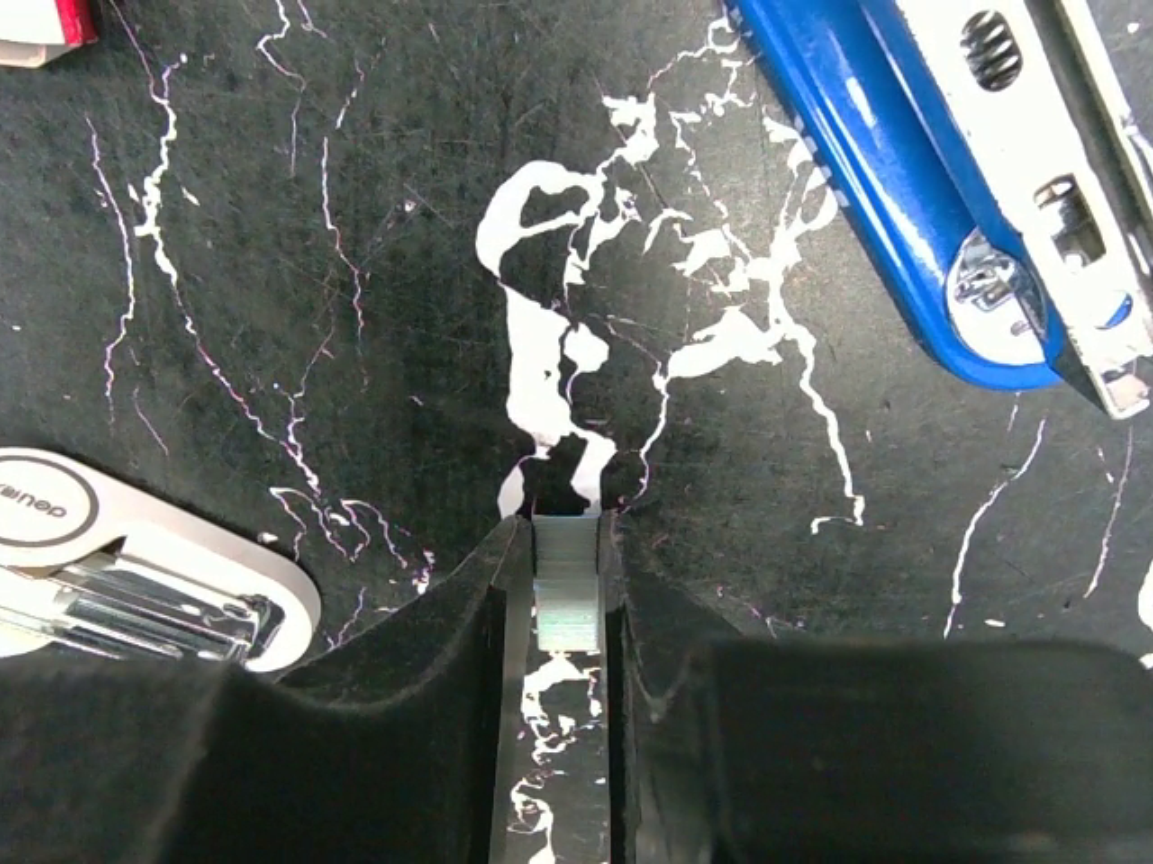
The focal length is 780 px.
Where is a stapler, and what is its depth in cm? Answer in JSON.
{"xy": [986, 157], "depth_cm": 8.8}
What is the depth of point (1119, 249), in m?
0.09
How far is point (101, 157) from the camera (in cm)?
11.5
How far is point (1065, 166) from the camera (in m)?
0.09
